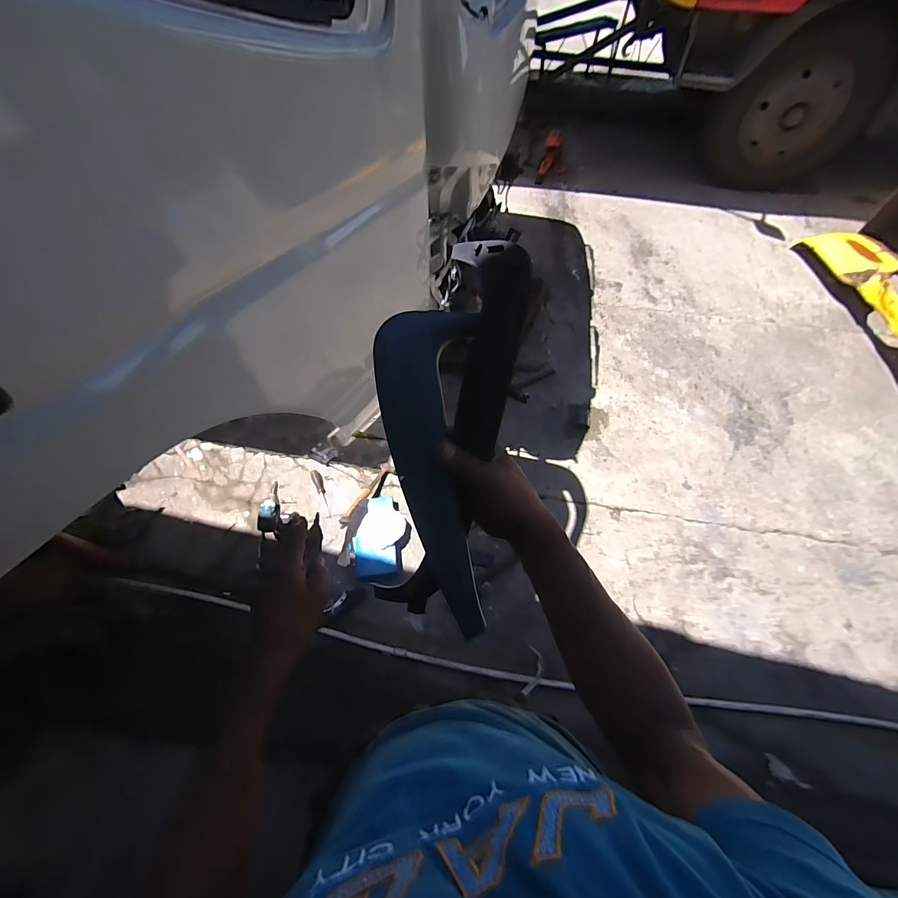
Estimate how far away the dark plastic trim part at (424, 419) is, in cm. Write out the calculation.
Opposite edges: (517, 244), (464, 636)
Actual size across the line of sight ≈ 40.3 cm
Size in the image = √((517 - 464)² + (636 - 244)²) = 396 px
Focal length ≈ 380 px
Depth = focal length · actual size / size in the image = 380 · 40.3 / 396 = 38.7 cm
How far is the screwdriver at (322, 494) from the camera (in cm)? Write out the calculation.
Opposite edges: (310, 470), (331, 517)
Actual size across the line of sight ≈ 21.5 cm
Size in the image = √((331 - 310)² + (517 - 470)²) = 51 px
Depth = focal length · actual size / size in the image = 380 · 21.5 / 51 = 160.2 cm
